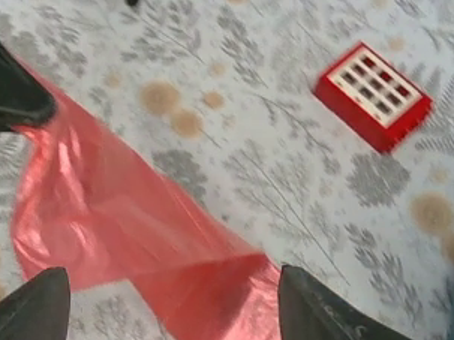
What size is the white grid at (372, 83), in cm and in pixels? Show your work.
Actual size: about 7.6 cm
Edge pixels: (345, 60), (404, 112)
Size in the image = sqrt((404 - 345)^2 + (112 - 60)^2) = 79 px
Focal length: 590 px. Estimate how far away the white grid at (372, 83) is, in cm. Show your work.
Distance from the camera = focal length * actual size / size in the image = 590 * 7.6 / 79 = 56.8 cm
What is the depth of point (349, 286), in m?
0.530
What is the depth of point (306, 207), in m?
0.558
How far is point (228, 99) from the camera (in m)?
0.602
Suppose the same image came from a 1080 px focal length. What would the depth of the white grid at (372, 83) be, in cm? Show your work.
Distance from the camera = focal length * actual size / size in the image = 1080 * 7.6 / 79 = 103.9 cm
